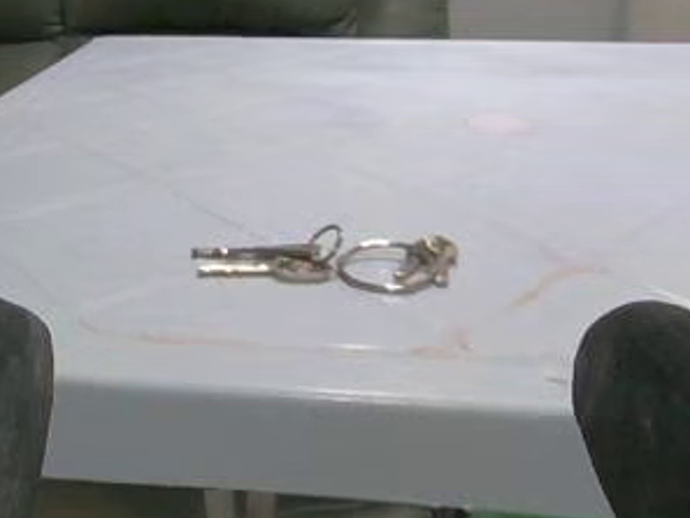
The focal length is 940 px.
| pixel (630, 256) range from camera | 44 cm |
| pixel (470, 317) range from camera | 38 cm |
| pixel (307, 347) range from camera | 34 cm |
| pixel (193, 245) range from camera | 43 cm |
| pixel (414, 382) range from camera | 33 cm |
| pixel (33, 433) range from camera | 9 cm |
